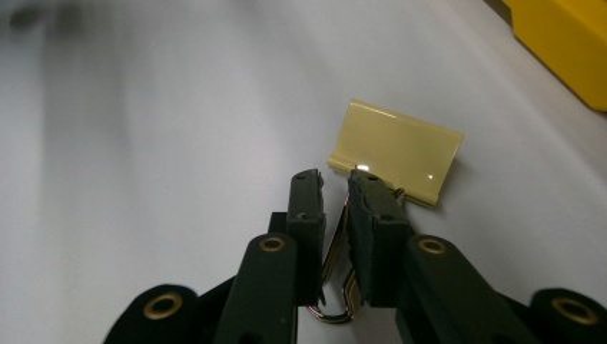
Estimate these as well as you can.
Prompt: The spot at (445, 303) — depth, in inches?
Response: 2.0 in

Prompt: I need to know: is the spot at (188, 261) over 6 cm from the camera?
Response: yep

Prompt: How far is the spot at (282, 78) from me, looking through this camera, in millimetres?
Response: 154 mm

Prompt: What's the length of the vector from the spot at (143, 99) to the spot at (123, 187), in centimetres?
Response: 4.8 cm

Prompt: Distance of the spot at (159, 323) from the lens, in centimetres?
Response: 5.0 cm

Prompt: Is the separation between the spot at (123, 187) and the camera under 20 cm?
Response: yep

